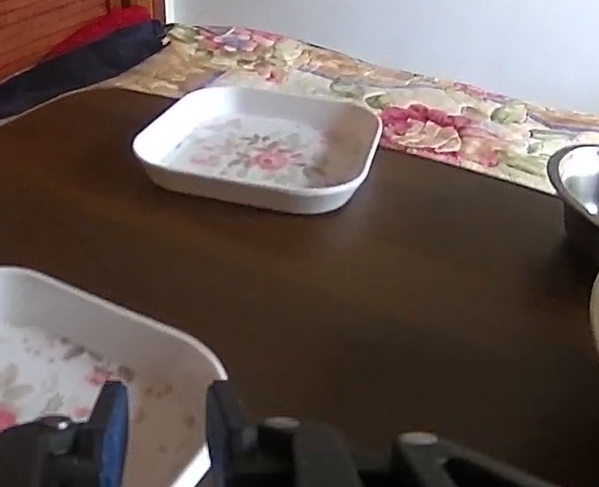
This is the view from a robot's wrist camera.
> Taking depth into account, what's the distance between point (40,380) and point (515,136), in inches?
about 44.2 in
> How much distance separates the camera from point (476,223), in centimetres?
about 36.9 cm
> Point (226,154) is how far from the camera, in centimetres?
about 41.3 cm
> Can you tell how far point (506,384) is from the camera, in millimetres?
about 259 mm
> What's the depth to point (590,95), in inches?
about 74.4 in
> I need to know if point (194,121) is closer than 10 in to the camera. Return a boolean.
false
